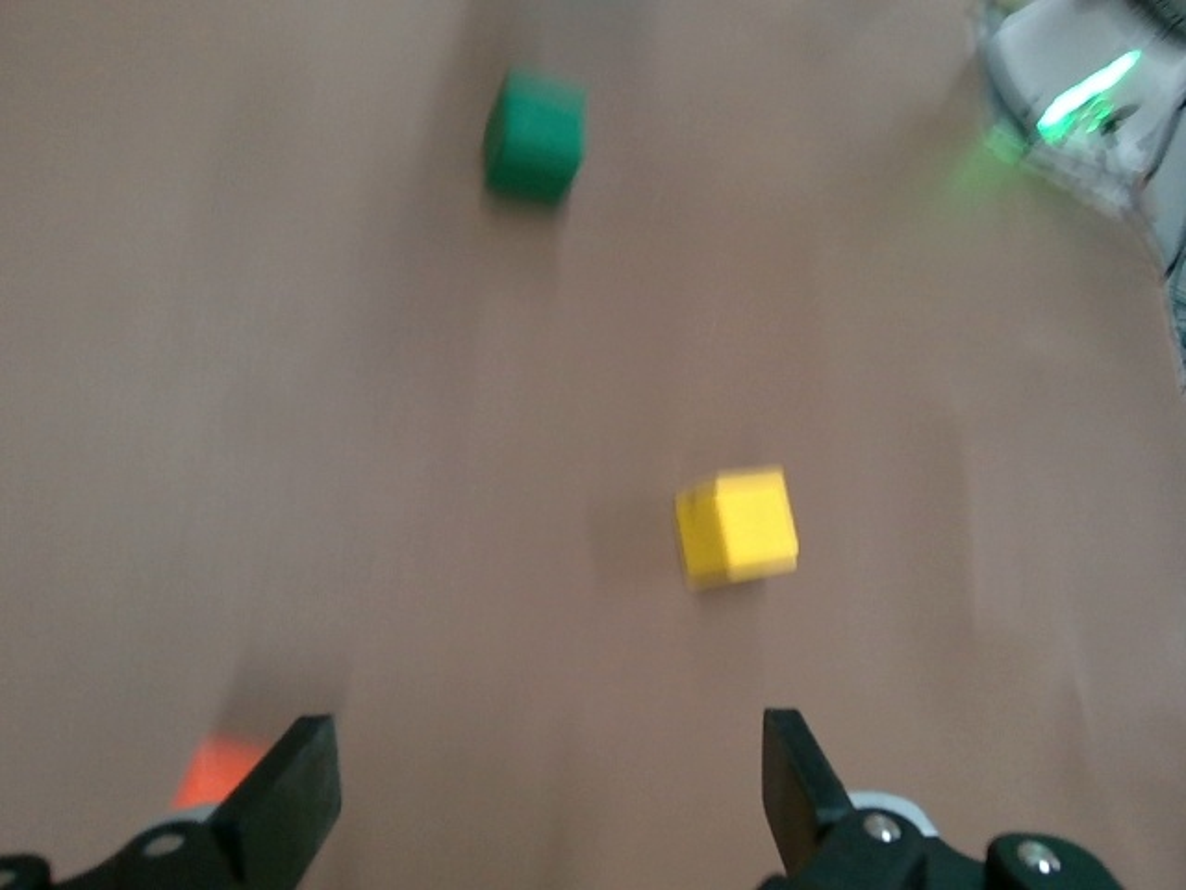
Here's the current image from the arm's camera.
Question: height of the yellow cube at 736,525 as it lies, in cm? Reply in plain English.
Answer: It's 4.5 cm tall.

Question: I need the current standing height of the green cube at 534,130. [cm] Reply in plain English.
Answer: It's 4.8 cm tall.

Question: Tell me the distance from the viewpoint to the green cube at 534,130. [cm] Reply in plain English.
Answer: Its depth is about 41.6 cm.

